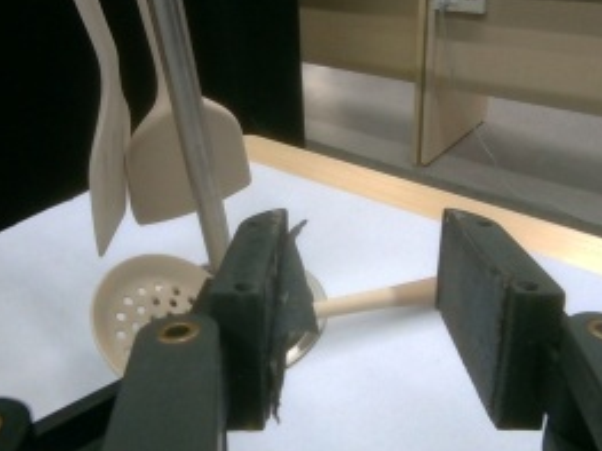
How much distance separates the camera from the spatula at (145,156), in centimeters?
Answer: Approximately 34.3 centimeters
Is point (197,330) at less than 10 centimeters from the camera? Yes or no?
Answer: Yes
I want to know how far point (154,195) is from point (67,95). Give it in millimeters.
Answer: Approximately 865 millimeters
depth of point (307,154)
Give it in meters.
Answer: Approximately 0.668 meters
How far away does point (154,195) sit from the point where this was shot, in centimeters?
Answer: Approximately 36.0 centimeters
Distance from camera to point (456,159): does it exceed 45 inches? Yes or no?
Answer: Yes
